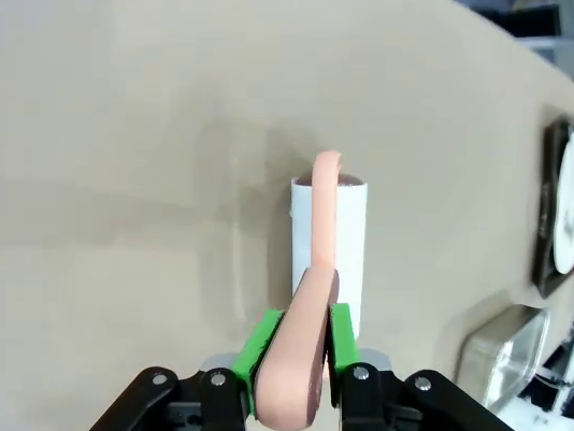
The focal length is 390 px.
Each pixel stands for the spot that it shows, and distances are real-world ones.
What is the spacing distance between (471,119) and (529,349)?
0.375 metres

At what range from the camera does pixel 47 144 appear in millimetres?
165

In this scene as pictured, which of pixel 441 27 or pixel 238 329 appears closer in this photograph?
pixel 238 329

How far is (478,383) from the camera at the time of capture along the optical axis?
384 millimetres

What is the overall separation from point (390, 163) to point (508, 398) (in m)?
0.395

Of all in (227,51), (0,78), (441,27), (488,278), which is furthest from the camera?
(488,278)

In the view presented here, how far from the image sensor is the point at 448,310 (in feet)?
1.264

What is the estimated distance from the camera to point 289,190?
248 mm

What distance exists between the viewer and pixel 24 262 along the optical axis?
0.543 ft

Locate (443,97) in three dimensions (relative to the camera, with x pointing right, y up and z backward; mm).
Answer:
(142, 109, -327)

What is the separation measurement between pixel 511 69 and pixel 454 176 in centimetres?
19.2

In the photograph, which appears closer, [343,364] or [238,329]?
[343,364]

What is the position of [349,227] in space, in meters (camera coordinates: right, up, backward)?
(0.034, -0.006, -0.212)

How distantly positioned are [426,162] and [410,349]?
181 millimetres

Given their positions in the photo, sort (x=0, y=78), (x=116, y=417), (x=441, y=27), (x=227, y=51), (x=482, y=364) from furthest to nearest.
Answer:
1. (x=482, y=364)
2. (x=441, y=27)
3. (x=227, y=51)
4. (x=0, y=78)
5. (x=116, y=417)

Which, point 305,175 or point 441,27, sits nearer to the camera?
point 305,175

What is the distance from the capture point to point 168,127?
0.652 feet

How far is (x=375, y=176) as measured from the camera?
29.0 cm

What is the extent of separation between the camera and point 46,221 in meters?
0.170

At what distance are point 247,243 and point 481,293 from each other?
12.90 inches

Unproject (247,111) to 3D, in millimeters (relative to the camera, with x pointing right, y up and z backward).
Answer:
(-23, 61, -223)

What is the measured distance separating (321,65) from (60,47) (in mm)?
163

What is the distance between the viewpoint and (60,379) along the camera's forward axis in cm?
18.1
